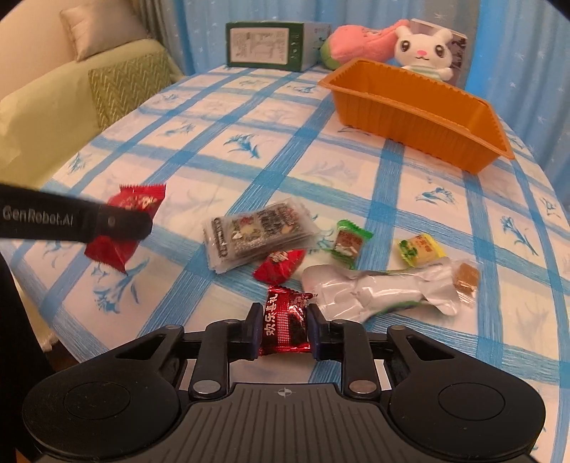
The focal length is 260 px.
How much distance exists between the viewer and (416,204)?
24.7cm

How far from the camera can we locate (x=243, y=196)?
0.248 meters

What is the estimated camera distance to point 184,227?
22.3cm

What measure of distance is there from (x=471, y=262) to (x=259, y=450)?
0.234 meters

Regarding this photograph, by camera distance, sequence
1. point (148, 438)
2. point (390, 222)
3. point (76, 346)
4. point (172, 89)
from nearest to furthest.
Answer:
point (148, 438) → point (76, 346) → point (390, 222) → point (172, 89)

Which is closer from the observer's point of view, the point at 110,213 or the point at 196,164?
the point at 110,213

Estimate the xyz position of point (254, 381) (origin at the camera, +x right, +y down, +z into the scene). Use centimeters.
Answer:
(-1.8, 8.1, 14.5)

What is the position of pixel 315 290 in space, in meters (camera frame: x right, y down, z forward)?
(0.020, 0.029, 0.173)

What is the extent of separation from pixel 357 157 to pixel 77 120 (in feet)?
4.126

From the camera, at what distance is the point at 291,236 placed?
19.3 centimetres

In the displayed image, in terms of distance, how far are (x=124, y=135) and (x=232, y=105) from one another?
0.600 feet

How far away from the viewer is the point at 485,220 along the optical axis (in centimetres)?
23.6

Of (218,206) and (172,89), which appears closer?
(218,206)

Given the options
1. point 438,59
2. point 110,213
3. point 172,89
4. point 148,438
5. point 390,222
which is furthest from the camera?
point 172,89

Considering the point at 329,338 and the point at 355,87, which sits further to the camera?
the point at 355,87

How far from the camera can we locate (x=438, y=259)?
19.0 centimetres

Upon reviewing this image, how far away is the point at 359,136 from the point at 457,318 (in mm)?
259

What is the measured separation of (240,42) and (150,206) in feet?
1.888

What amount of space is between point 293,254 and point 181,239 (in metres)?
0.102

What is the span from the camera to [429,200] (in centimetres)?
25.2

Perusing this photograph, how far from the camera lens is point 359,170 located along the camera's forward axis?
28.0cm

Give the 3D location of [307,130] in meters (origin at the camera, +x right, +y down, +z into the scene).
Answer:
(0.031, -0.155, 0.333)

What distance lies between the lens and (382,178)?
0.272 metres
